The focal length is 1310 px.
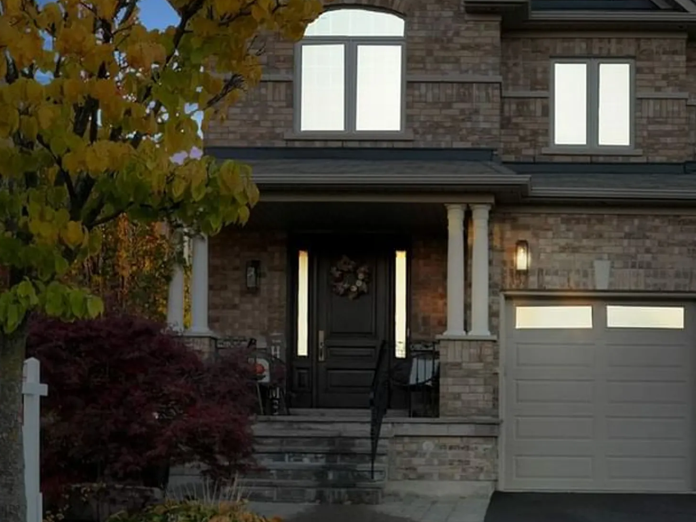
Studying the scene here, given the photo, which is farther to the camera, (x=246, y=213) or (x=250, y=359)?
(x=250, y=359)

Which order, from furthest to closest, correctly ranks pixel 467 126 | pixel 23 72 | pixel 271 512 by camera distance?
1. pixel 467 126
2. pixel 271 512
3. pixel 23 72

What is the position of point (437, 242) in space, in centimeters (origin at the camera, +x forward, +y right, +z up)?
(1794, 123, 25)

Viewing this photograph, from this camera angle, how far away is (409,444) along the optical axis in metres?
15.8

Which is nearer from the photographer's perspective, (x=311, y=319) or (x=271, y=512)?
(x=271, y=512)

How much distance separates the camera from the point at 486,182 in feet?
52.2

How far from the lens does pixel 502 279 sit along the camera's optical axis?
1675 centimetres

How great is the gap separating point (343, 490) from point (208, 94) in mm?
9226

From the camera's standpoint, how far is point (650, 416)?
650 inches

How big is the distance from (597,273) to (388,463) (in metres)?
3.61

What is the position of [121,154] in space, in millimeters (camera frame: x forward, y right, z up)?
(6166, -1013, 480)

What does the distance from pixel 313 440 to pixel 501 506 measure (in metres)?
2.50

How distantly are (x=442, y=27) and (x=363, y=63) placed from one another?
3.87 feet

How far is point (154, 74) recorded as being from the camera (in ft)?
21.4

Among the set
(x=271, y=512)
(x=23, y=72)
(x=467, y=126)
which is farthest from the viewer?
(x=467, y=126)

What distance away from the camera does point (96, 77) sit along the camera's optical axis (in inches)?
253

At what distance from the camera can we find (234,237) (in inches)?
713

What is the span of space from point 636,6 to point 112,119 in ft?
44.9

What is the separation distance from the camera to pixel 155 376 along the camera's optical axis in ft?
41.2

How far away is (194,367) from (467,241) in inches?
208

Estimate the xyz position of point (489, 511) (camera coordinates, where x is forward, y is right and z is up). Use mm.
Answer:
(14531, 1588, -2822)

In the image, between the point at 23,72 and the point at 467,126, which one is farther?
the point at 467,126

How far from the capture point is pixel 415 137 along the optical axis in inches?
700
